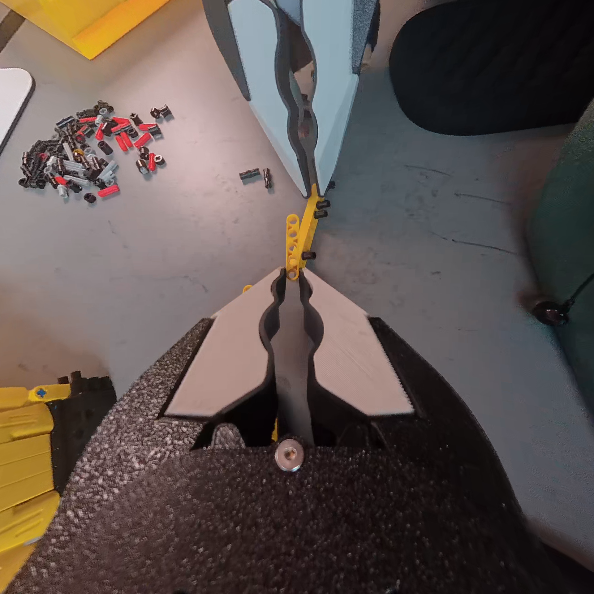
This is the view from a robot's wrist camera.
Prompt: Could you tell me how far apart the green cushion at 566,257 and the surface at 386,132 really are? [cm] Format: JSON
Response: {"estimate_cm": 14.6}

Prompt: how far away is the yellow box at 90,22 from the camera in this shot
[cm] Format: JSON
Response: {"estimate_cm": 22.9}

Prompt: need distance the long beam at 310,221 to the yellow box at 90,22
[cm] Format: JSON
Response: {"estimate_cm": 29.0}

